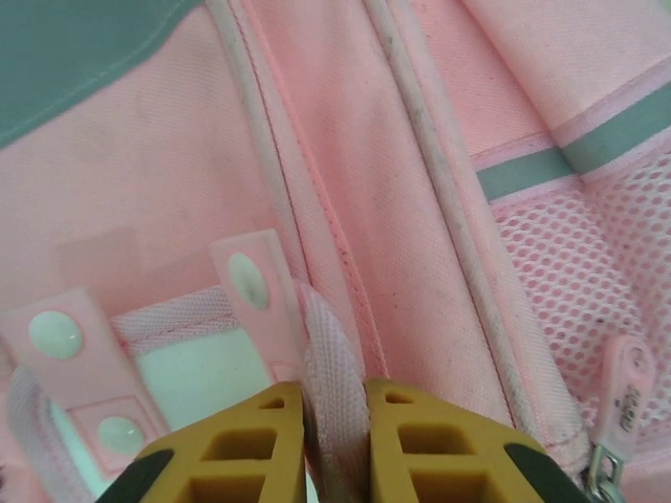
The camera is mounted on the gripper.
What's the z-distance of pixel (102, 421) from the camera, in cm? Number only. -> 11.5
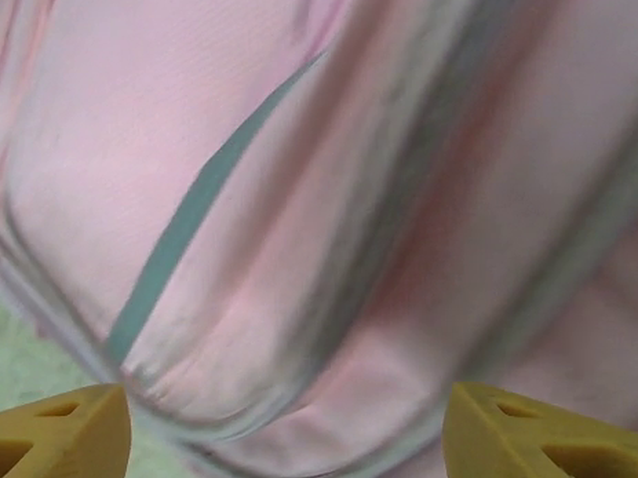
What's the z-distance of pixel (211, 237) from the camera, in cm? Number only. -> 13.7
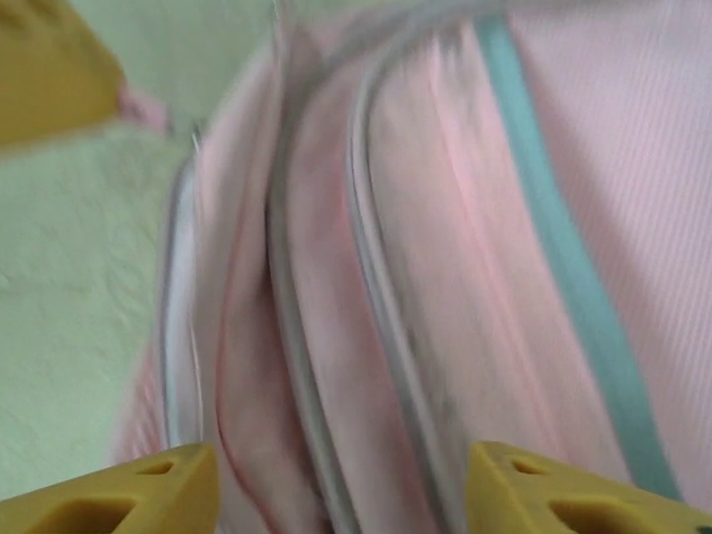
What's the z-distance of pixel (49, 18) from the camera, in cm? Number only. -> 13.9
